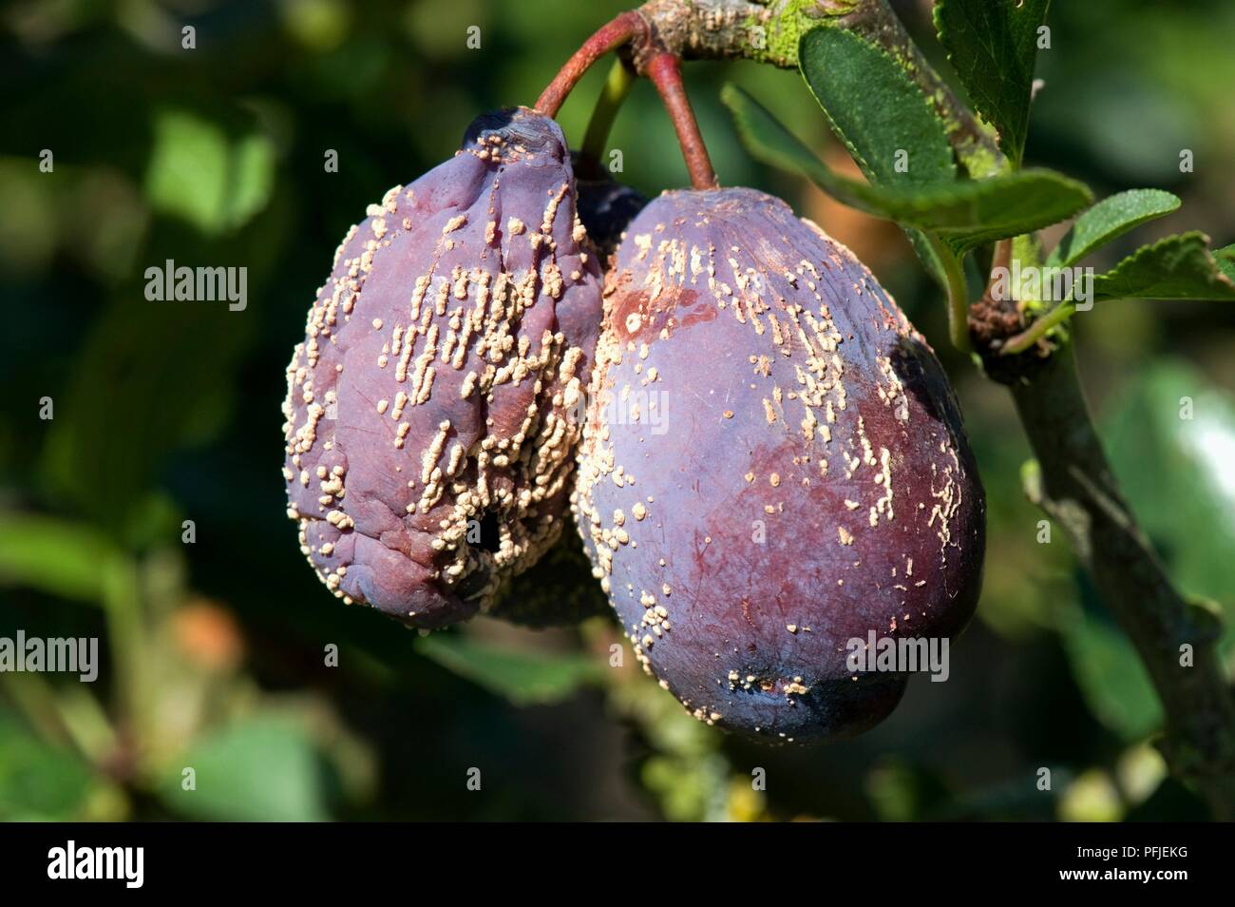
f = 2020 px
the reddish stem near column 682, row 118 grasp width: 2 mm.
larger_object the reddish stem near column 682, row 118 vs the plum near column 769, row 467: The plum.
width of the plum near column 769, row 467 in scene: 36 mm.
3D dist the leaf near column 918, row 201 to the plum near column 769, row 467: 31 mm.
